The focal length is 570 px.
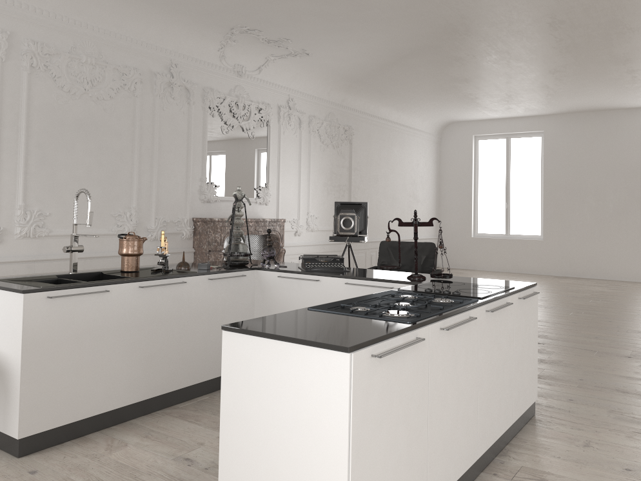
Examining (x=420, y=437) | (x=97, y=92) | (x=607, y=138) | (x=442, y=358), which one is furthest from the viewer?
(x=607, y=138)

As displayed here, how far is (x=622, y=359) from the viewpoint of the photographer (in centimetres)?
557

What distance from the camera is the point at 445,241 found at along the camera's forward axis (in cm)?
1505

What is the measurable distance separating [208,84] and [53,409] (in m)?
5.74

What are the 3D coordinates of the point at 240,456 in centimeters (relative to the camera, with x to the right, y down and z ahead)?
(-30, 80, 220)

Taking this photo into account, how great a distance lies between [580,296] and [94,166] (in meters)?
8.14

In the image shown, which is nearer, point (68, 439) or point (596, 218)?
point (68, 439)

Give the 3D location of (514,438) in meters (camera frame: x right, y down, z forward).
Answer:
(1.17, 1.18, 3.54)

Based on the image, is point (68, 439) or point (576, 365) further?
point (576, 365)

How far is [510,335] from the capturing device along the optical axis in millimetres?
3413

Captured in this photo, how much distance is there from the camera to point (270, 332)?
212 centimetres

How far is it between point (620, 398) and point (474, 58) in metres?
5.96

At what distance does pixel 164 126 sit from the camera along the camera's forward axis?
7430 mm

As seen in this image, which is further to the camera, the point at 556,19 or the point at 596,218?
the point at 596,218

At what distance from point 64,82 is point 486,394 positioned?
550 cm

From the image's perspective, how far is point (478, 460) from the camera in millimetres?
3034

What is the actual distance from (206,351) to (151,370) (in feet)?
1.60

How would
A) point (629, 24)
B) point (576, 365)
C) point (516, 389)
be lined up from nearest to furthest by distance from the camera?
point (516, 389)
point (576, 365)
point (629, 24)

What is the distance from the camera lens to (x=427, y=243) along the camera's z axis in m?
8.08

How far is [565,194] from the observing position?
13.3m

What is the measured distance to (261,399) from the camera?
84.1 inches

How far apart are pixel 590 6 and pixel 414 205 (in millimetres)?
7653

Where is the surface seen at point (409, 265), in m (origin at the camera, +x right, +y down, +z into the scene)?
(1.25, 0.35, 8.03)
